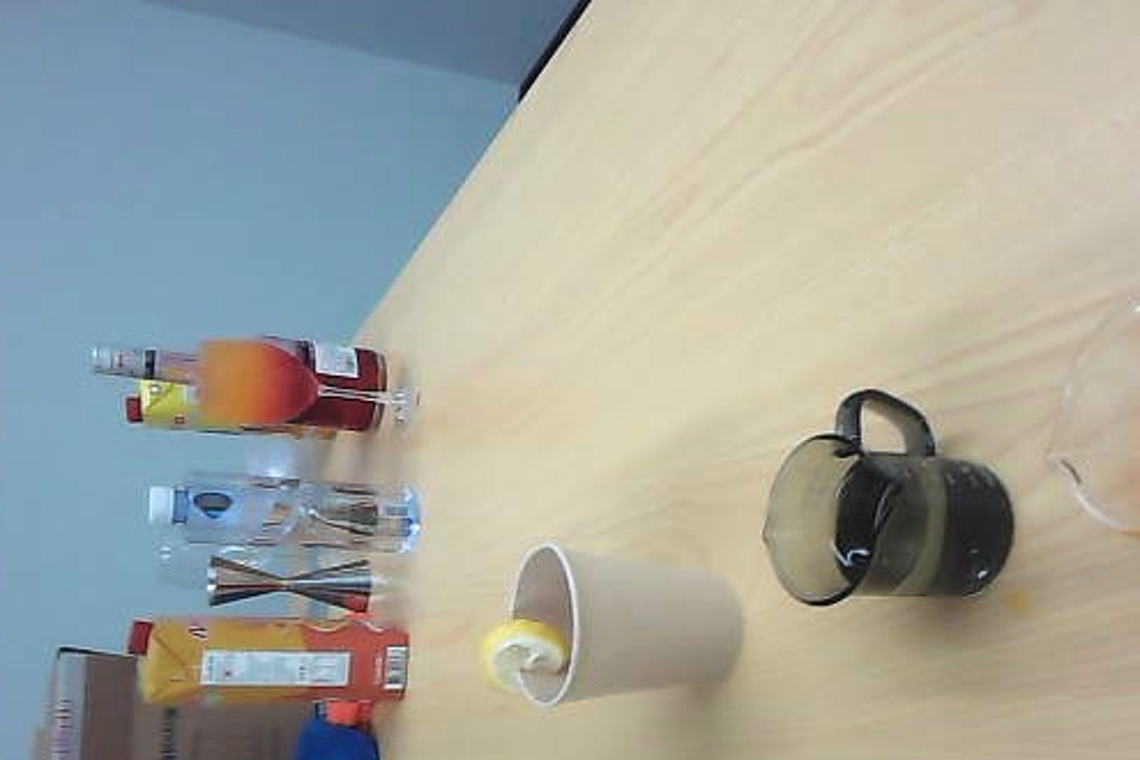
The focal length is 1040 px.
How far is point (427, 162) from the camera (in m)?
2.563
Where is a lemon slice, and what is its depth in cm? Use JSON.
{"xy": [517, 648], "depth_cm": 50.6}
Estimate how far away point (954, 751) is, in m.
0.380
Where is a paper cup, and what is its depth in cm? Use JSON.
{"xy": [646, 625], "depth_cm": 47.3}
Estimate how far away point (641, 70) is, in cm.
62.8
